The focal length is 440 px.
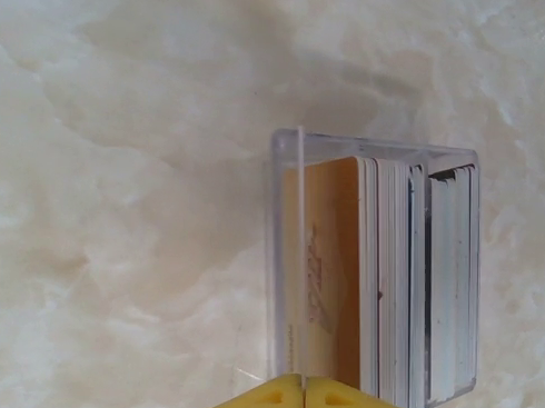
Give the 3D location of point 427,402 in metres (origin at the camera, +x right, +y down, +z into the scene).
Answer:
(0.057, 0.073, 0.153)

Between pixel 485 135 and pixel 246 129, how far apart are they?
0.142 metres

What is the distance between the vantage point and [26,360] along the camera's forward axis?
0.159 meters

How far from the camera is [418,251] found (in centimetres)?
15.1

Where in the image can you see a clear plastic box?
(286, 183)

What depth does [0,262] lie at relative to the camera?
15.7 cm

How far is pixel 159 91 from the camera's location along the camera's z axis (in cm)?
17.8

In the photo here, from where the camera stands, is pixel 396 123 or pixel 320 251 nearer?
pixel 320 251

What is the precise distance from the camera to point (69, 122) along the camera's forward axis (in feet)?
0.546

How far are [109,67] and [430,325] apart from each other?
0.154 metres

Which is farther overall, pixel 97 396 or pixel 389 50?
pixel 389 50

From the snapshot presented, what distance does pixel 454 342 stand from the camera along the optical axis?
16.1 centimetres

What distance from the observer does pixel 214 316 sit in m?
0.184

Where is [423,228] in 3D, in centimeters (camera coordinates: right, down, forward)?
(5.4, 0.9, 15.3)

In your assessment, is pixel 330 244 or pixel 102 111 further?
pixel 102 111

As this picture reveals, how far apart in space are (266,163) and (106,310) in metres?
0.088

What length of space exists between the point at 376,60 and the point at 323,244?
11.1 centimetres

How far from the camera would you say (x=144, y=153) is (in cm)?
17.6
